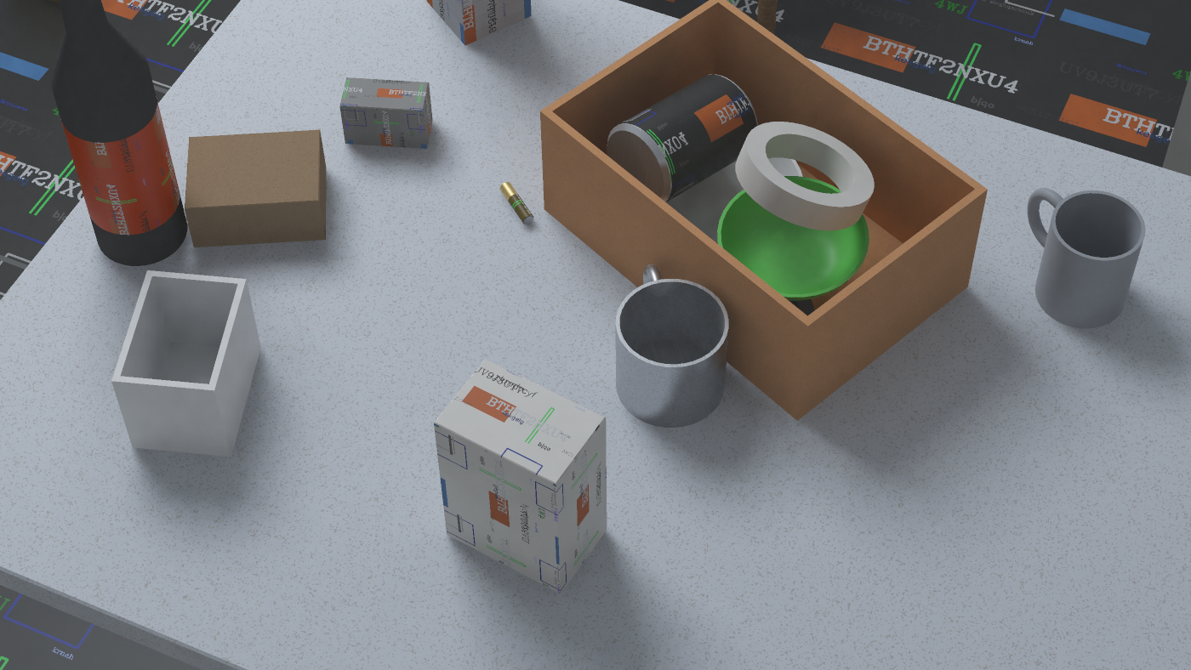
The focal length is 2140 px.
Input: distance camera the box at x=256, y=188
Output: 1.77 m
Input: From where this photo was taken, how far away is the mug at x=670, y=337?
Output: 1.72 m
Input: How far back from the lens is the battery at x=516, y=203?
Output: 1.81 m
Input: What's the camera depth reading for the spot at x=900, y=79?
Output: 3.15 m
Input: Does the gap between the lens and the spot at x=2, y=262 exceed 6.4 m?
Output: no
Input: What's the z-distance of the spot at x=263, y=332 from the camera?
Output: 1.74 m
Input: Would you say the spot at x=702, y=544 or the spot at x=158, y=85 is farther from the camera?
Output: the spot at x=158, y=85
